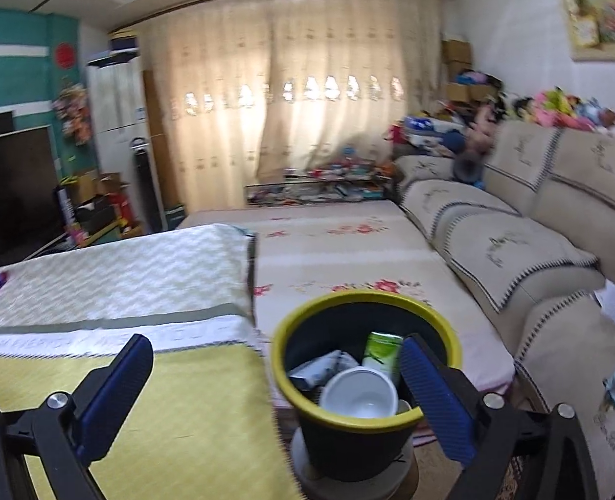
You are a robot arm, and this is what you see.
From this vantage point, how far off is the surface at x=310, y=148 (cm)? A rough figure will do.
282
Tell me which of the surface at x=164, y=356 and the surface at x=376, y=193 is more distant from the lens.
surface at x=376, y=193
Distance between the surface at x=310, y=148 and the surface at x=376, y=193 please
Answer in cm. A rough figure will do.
80
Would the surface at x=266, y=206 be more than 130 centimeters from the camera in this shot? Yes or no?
Yes.
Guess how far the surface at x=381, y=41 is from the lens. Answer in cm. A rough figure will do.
230
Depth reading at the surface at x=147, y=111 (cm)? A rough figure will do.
234
